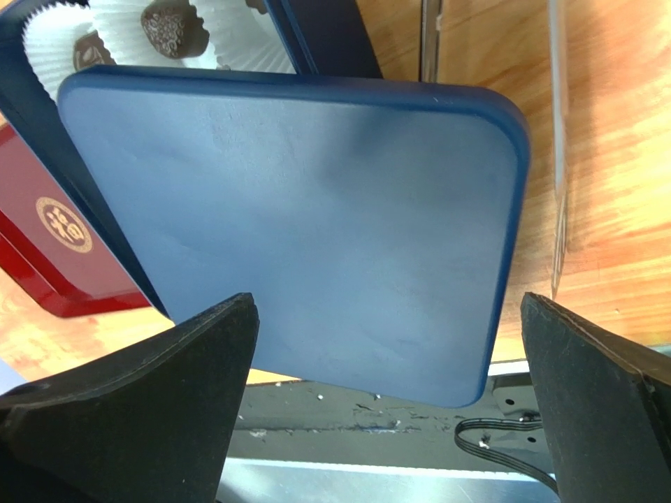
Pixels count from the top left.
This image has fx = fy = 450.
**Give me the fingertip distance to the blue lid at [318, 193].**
Around 0.053 m.

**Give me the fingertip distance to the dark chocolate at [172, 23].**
Around 0.172 m.

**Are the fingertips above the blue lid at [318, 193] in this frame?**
No.

